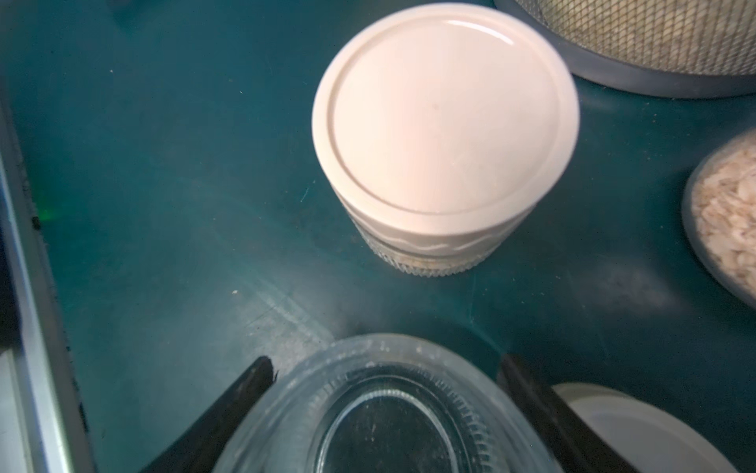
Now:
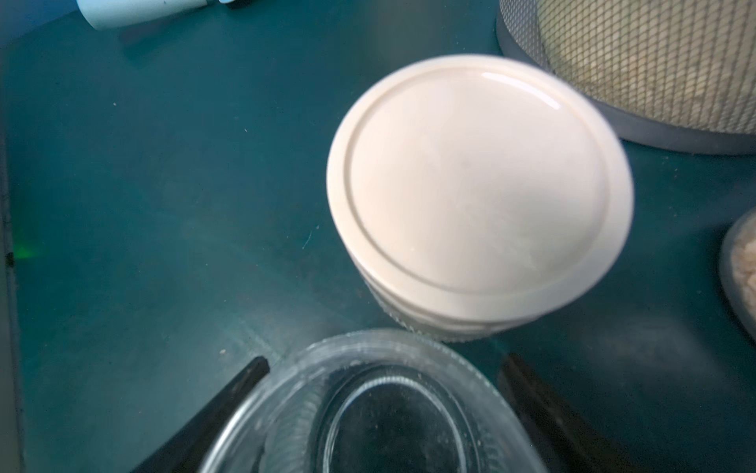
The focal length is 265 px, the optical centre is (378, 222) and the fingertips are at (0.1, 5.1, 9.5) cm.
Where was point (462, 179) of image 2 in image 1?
[434, 120]
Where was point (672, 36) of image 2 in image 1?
out of view
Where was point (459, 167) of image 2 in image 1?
[431, 110]
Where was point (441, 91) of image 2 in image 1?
[414, 40]
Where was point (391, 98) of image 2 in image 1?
[370, 49]
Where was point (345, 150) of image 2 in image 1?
[328, 101]
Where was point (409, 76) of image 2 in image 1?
[386, 27]
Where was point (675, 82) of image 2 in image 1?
[654, 24]
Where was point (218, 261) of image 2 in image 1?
[224, 215]
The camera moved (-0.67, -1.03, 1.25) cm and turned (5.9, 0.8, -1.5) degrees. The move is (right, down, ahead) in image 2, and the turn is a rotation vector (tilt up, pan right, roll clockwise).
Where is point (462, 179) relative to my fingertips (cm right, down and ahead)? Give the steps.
Match in image 1: (434, 120)
Lens distortion: small
Corrected for the turn = (434, 120) rotated by (-5.9, -0.8, 1.5) degrees = (431, 152)
Shift in x = 431 - 462 = -31 px
Pixels from centre = 431 - 378 = 53 px
Depth = (focal length * move right - pixels from centre * move ahead) / shift = (265 * (-0.67) - 53 * 1.25) / (-31) = (-177.55 - 66.25) / (-31) = -243.8 / (-31) = 7.9 cm
Right of the camera = (x - centre x) * depth / focal length = (462 - 378) * 7.9 / 265 = 2.5 cm
Down from the camera = (y - centre y) * depth / focal length = (179 - 222) * 7.9 / 265 = -1.3 cm
From the fingertips = (right, down, depth) - fingertips = (2.5, -1.3, 7.9) - (0.1, 5.1, 9.5) = (2.4, -6.4, -1.6) cm
Between the fingers? no
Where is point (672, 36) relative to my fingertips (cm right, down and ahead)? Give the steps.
Match in image 1: out of view, so can't triangulate
Estimated depth: about 11.6 cm
Right of the camera: about 13.0 cm
Down from the camera: about -7.6 cm
From the fingertips = (right, down, depth) - fingertips = (13.0, -7.6, 11.6) - (0.1, 5.1, 9.5) = (12.9, -12.7, 2.1) cm
Between the fingers? no
